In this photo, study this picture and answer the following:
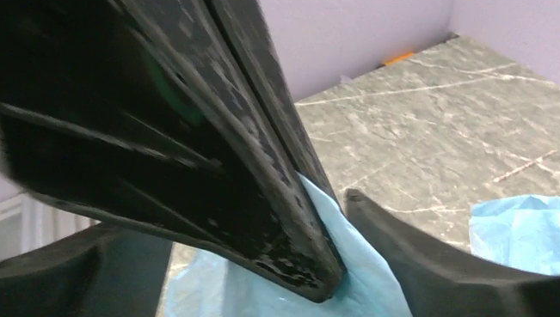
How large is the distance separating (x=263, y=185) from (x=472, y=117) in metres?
0.56

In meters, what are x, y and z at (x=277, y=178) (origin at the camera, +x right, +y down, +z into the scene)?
(-0.001, 0.004, 0.072)

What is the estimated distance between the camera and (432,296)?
0.07 m

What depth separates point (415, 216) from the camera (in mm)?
451

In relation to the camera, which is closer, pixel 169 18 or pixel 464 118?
pixel 169 18

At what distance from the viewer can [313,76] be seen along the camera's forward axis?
25.80 inches

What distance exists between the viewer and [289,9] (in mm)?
550

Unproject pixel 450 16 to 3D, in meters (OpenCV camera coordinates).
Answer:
(0.330, -0.276, 0.720)

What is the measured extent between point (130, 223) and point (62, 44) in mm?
40

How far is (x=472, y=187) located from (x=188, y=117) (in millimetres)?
478

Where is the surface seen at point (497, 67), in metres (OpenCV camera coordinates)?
(0.364, -0.153, 0.623)

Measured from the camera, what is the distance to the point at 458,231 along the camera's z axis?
0.43 meters

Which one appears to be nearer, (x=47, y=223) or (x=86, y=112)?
(x=86, y=112)

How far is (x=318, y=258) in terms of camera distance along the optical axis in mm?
80

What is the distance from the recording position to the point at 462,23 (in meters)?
0.70

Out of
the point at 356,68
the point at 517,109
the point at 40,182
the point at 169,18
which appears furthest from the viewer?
the point at 356,68

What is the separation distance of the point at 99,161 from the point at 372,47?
66.5cm

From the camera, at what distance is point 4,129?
2.91 inches

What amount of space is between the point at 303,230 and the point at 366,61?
66.2 centimetres

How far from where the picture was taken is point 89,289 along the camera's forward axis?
8.1 cm

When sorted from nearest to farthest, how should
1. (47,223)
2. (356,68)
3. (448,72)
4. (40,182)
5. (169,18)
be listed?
1. (169,18)
2. (40,182)
3. (47,223)
4. (448,72)
5. (356,68)

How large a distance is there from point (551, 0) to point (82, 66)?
26.74 inches

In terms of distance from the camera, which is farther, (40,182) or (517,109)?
(517,109)
